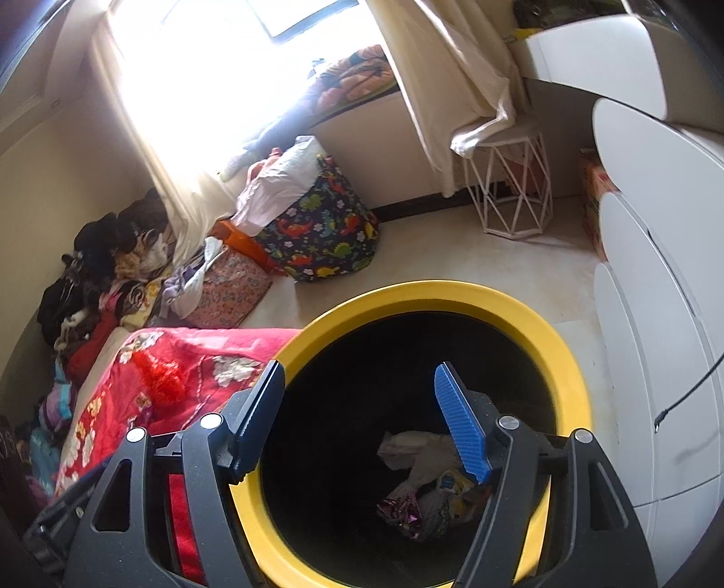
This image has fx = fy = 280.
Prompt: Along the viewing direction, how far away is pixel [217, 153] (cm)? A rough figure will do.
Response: 149cm from the camera.

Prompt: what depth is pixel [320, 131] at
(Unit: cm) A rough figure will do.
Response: Looks like 116cm.

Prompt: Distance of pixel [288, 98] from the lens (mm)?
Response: Estimated at 1100mm.

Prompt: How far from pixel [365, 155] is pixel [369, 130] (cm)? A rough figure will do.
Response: Somewhere around 13cm.

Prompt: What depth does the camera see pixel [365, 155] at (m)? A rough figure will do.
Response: Roughly 1.20m from the viewpoint.

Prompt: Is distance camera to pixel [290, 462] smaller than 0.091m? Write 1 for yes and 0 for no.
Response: 0

